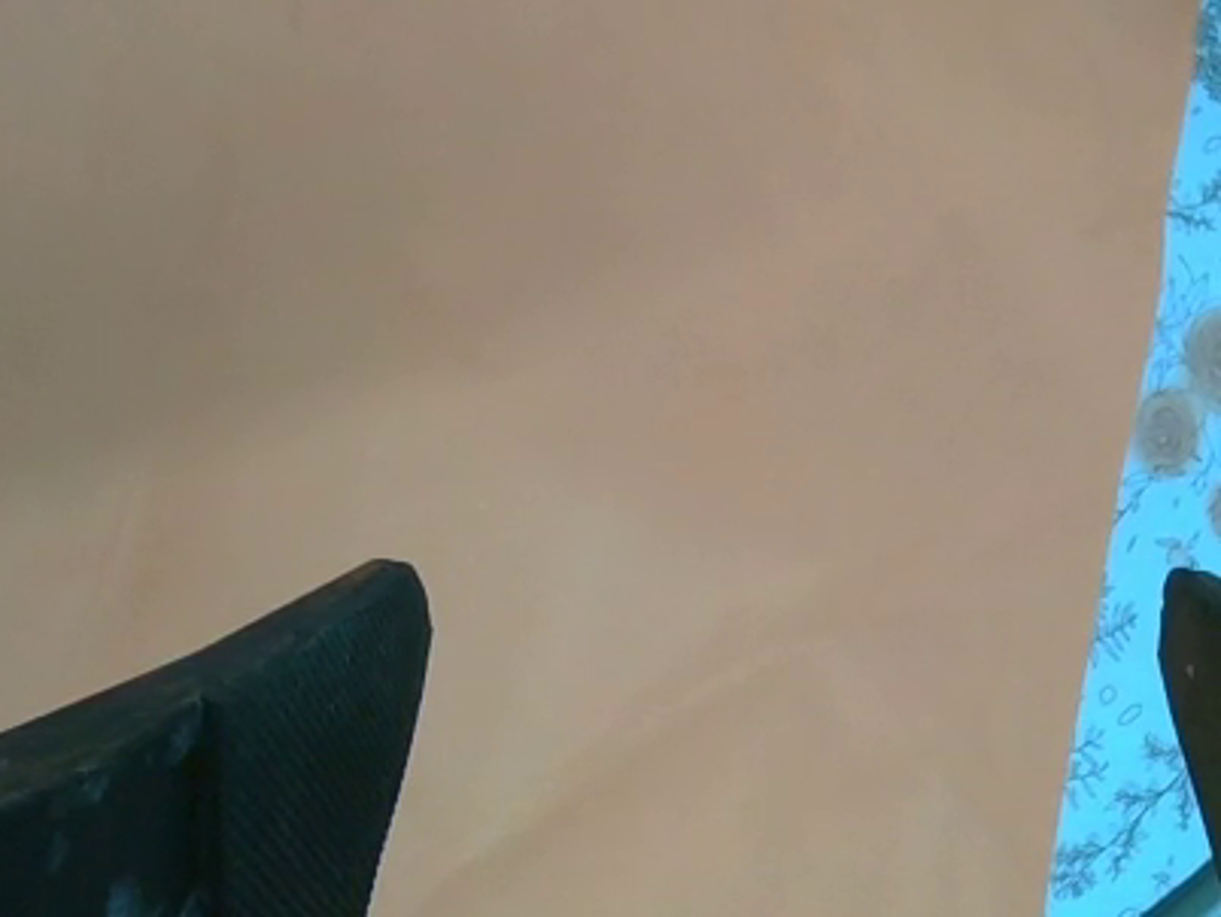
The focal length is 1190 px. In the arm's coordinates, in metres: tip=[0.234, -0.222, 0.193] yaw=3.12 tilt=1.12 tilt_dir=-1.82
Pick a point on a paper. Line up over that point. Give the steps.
Paper: pixel (569, 162)
Where the gripper would land: (501, 634)
Error right in the image ≈ 0.010 m
Error up in the image ≈ 0.131 m
Image right, in the arm's axes = (cos(yaw), sin(yaw)) = (cos(3.12), sin(3.12)) = (-1.000, 0.022)
Image up, in the arm's axes = (-sin(yaw), cos(yaw)) = (-0.022, -1.000)
Move = error right * image right + error up * image up = 0.010 * (-1.000, 0.022) + 0.131 * (-0.022, -1.000) = (-0.013, -0.131) m
Target = tip + move = (0.234, -0.222) + (-0.013, -0.131) = (0.221, -0.353) m
Distance to move = sqrt((-0.013)^2 + (-0.131)^2) = 0.132 m
Already lined up (within 0.02 m)? 0.132 >= 0.02, so no
